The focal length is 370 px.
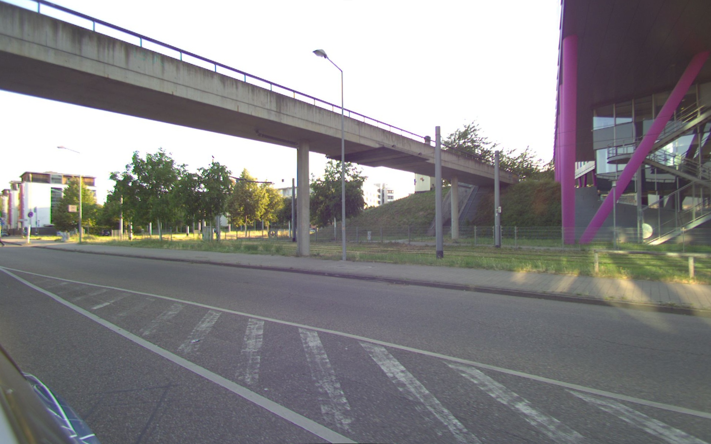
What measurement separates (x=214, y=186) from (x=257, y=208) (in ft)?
106

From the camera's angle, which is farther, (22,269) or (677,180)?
(677,180)

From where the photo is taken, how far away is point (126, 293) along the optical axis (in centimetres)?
843

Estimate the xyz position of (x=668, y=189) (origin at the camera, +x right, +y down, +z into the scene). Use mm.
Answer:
(24687, -2332, 28620)

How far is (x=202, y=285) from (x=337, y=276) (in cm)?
425

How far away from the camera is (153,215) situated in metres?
28.5

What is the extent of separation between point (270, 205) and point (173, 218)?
30592mm

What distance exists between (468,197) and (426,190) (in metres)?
7.55

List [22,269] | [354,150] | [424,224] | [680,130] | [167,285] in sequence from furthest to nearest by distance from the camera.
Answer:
[424,224]
[680,130]
[354,150]
[22,269]
[167,285]

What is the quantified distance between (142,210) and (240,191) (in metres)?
26.0

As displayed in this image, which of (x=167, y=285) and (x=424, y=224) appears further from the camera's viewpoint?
(x=424, y=224)

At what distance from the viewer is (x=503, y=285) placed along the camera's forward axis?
9.70 metres

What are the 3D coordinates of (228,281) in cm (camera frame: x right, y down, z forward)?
(-360, 174, 1096)

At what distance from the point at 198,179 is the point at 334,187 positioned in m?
14.5

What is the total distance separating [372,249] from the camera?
91.4 feet

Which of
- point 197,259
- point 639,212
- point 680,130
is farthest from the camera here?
point 639,212

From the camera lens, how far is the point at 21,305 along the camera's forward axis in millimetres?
7143

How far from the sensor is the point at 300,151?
19.3 m

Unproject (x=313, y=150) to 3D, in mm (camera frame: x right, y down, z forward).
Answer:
(-2149, -4001, 21447)

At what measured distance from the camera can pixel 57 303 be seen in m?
7.24

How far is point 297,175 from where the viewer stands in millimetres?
19115

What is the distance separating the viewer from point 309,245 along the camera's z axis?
63.5ft

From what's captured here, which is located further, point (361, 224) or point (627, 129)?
point (361, 224)
